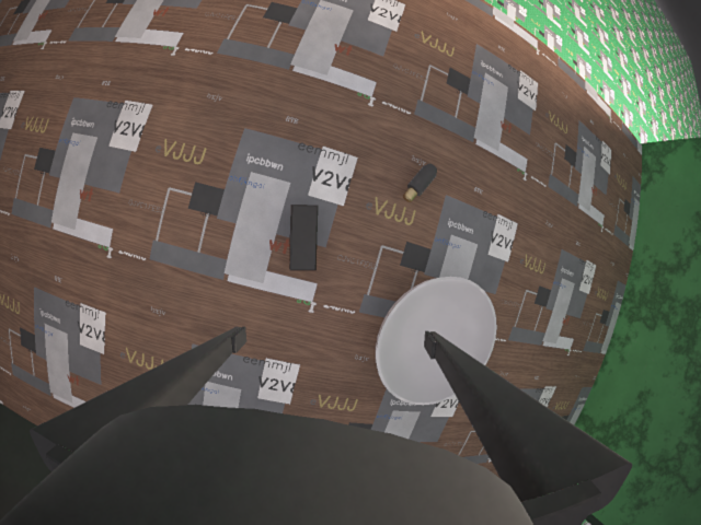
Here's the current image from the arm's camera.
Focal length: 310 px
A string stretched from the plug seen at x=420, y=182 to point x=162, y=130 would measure 11 inches.
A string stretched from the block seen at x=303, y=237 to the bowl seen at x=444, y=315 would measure 8 inches.
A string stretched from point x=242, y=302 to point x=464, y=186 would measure 11 inches.
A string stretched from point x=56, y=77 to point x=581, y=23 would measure 93 inches.
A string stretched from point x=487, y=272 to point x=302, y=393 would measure 11 inches.
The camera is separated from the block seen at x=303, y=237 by 12 inches.
